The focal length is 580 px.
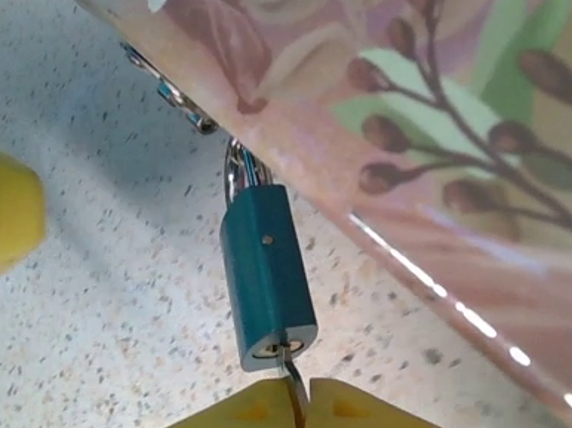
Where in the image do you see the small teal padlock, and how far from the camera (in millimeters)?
(268, 280), 86 millimeters

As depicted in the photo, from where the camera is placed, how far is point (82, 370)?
0.220 metres

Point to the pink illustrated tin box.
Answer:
(528, 28)

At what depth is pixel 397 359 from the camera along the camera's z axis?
13.7 cm

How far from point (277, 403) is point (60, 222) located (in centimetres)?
19.8

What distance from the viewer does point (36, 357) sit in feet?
0.799

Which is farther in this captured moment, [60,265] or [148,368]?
[60,265]

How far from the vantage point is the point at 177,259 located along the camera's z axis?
0.646 feet

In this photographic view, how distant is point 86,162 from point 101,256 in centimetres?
4.8

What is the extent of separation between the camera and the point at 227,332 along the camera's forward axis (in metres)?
0.174

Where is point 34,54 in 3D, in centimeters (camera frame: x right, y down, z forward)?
(-13.6, -8.7, 31.2)

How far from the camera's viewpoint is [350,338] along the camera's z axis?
14.6cm

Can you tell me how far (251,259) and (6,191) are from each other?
0.210 ft

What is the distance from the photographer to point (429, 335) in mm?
133

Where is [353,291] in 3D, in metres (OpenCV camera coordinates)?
(0.017, 0.020, 0.148)

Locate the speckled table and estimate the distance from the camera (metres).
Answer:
[83, 339], 0.223 metres

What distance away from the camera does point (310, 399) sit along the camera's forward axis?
8.4 centimetres

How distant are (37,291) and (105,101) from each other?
88 millimetres

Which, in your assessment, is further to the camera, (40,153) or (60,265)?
(40,153)
